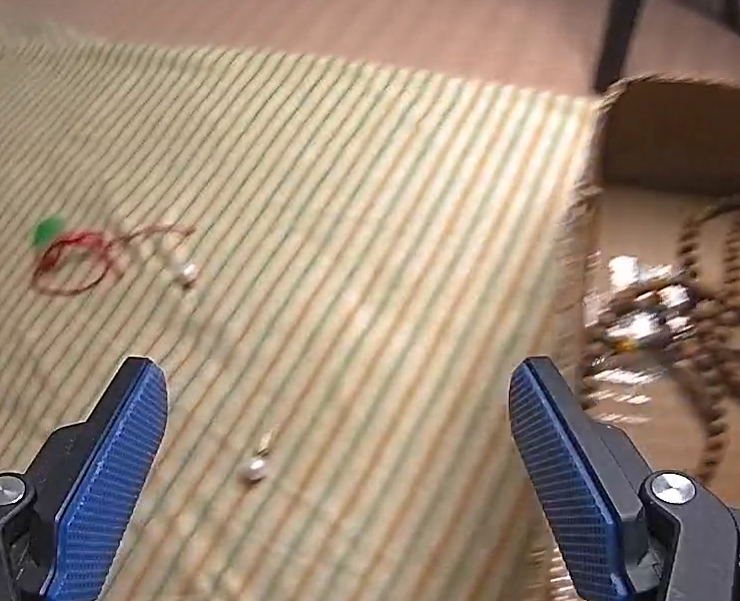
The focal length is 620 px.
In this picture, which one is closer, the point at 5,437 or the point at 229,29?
the point at 5,437

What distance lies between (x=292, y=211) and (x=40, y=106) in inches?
8.05

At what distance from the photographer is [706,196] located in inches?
9.81

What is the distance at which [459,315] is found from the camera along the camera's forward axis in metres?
0.251

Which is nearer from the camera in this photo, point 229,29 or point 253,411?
point 253,411

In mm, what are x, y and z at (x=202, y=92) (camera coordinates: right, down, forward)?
(-95, -117, 327)

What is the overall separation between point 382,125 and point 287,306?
107 millimetres

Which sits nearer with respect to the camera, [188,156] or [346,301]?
[346,301]

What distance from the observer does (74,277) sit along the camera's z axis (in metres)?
0.283

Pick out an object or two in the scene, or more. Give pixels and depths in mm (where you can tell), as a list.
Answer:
- yellow cloth (309, 181): 291 mm
- red cord (79, 256)

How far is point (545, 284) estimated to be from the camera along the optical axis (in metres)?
0.251

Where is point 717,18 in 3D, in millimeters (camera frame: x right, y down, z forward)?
(226, -169, 317)

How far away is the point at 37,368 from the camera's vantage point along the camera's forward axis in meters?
0.262

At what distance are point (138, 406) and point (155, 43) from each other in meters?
0.330

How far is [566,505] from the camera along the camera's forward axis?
0.290 ft

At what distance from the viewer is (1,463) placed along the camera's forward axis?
0.244 metres

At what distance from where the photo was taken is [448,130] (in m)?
0.293

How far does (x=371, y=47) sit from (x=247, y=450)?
0.232 m
